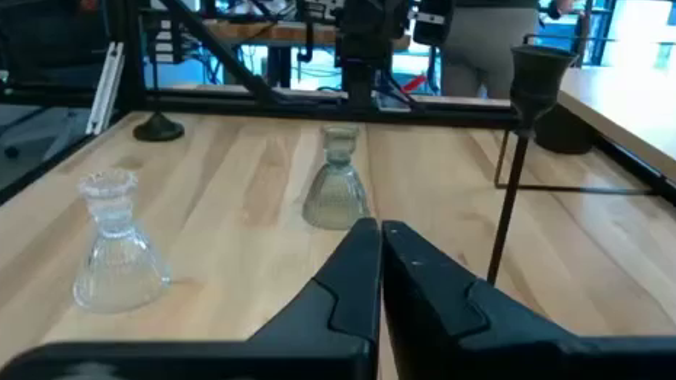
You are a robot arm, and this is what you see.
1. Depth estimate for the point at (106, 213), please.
About 33.1 centimetres.
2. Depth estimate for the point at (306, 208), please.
About 48.8 centimetres.
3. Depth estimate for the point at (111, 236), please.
About 34.5 centimetres.
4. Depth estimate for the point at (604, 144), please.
About 69.1 centimetres.
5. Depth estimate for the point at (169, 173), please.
About 55.2 centimetres.
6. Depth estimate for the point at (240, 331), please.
About 33.4 centimetres.
